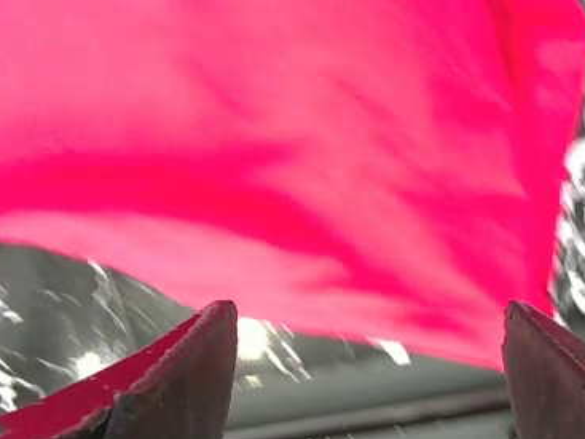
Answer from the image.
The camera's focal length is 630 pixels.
1. Along the gripper's axis, how far is the red cloth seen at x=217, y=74 ahead of the jaws in millimetres?
About 155 millimetres.
2. Is the target, the red cloth, left or right of where the fingers are?
Left.
